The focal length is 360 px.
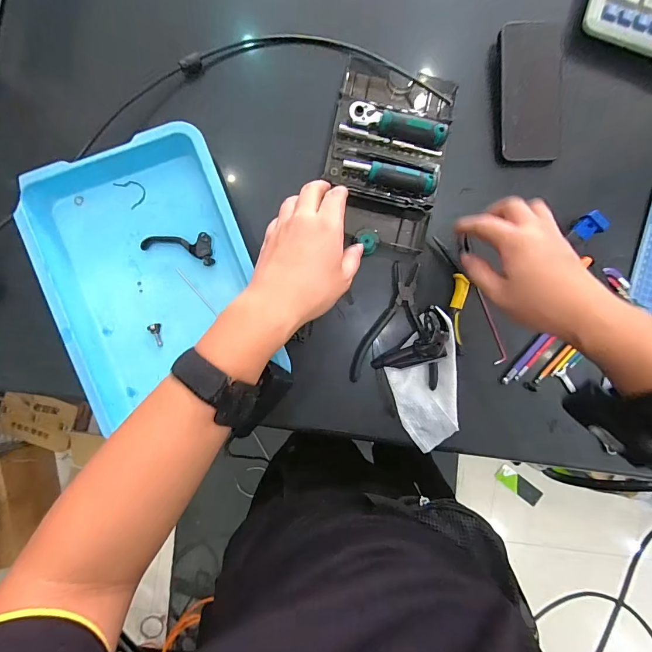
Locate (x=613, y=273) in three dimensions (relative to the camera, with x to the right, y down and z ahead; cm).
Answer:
(36.9, -6.8, 45.9)

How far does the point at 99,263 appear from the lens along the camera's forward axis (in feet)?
1.42

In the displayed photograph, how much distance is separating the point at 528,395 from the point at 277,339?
1.199ft

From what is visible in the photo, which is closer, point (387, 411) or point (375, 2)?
point (387, 411)

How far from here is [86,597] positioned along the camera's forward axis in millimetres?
217

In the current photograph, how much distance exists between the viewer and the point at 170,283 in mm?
435

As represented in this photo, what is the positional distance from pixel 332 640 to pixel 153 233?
0.42 metres

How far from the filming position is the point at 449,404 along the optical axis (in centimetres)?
44.5

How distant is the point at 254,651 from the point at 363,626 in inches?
2.85

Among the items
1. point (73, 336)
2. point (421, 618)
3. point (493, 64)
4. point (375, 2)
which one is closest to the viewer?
point (421, 618)

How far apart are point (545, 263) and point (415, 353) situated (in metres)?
0.17

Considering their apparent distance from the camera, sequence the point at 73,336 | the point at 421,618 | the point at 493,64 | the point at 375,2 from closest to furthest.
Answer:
the point at 421,618 < the point at 73,336 < the point at 493,64 < the point at 375,2

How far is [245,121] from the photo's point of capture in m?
0.86

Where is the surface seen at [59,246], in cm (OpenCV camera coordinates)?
(-31.5, -9.4, 42.3)

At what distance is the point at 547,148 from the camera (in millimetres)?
451

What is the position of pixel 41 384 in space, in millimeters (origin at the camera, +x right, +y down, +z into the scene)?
(-472, 97, 591)

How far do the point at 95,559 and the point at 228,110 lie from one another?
896mm

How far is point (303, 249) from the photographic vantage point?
288 mm

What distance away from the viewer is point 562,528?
128.4 cm

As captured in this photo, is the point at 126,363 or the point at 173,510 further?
the point at 126,363

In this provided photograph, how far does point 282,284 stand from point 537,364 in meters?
0.36

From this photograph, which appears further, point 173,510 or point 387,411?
point 387,411

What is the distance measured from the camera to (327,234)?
0.961 feet
